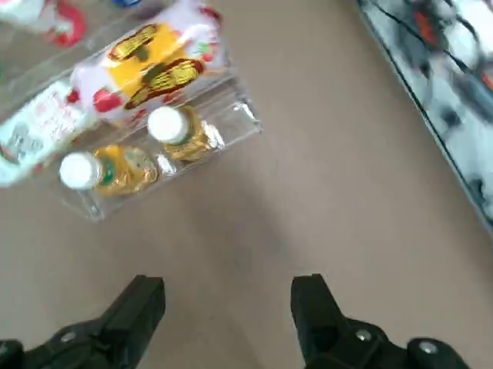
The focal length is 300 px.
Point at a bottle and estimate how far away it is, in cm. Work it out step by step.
Position in the image: (117, 169)
Edge pixels: (108, 146), (108, 194)
Span in pixels = 194 - 146 = 48 px
Actual span: about 6.5 cm
Depth = focal length * actual span / span in pixels = 300 * 6.5 / 48 = 40.6 cm
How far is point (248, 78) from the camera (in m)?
0.476
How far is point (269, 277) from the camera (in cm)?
48.8
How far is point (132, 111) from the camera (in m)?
0.364
